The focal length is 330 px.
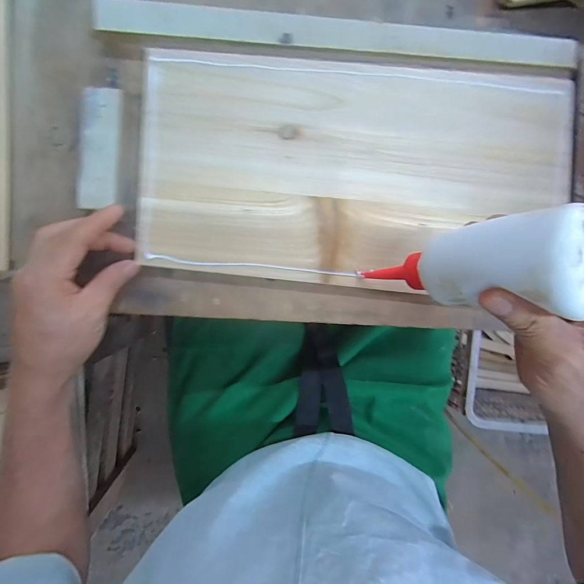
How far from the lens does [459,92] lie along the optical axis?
0.33 meters

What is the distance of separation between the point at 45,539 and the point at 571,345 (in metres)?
0.41

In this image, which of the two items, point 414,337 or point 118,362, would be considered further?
point 118,362

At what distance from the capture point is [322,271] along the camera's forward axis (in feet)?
1.05

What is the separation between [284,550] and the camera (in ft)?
0.69

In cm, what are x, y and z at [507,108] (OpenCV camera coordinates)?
(22.1, -18.8, 33.5)

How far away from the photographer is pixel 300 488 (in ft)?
0.87

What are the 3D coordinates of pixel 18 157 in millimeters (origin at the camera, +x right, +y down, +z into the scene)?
(-246, -121, 301)

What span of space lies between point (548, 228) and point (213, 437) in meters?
0.36

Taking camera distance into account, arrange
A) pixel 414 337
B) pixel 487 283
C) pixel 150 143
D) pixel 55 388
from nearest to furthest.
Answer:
pixel 487 283 → pixel 55 388 → pixel 150 143 → pixel 414 337

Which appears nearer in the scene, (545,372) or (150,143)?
(545,372)

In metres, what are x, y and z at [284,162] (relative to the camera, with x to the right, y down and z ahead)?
(-0.007, -0.123, 0.315)

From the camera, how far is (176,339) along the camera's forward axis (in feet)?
1.39

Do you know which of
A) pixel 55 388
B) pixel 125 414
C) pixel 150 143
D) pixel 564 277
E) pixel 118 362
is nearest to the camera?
pixel 564 277

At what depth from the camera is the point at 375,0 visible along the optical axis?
33.0 centimetres

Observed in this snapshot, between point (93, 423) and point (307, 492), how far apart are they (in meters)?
0.64

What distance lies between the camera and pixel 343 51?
0.31 metres

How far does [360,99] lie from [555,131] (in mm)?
213

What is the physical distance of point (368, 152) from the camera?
0.32 m

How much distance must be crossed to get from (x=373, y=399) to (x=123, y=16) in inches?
17.70

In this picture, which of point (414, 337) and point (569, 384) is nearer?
point (569, 384)

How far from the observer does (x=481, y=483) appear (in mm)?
1103

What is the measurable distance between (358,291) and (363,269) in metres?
0.02
